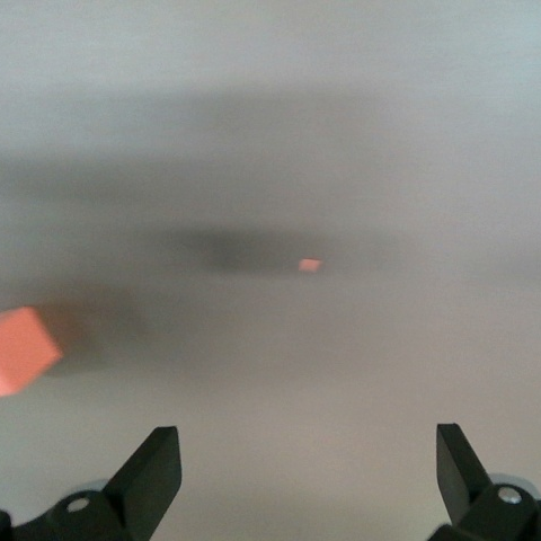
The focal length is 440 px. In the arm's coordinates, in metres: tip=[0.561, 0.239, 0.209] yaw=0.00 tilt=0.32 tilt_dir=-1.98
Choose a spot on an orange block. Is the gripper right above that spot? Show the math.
Orange block: at (15, 348)
Spot straight below the gripper: (355, 241)
Gap right in the image ~ -0.306 m
Gap up in the image ~ -0.099 m
Image right, in the arm's axes = (cos(yaw), sin(yaw)) = (cos(0.00), sin(0.00)) = (1.000, 0.000)
Image up, in the arm's axes = (-sin(yaw), cos(yaw)) = (0.000, 1.000)
Move = gap right * image right + gap up * image up = -0.306 * (1.000, 0.000) + (-0.099) * (0.000, 1.000) = (-0.306, -0.099) m
New position = tip + move = (0.561, 0.239) + (-0.306, -0.099) = (0.255, 0.140) m
Distance to move = sqrt((-0.306)**2 + (-0.099)**2) = 0.322 m
Lined up (within 0.02 m)? 0.322 >= 0.02, so no
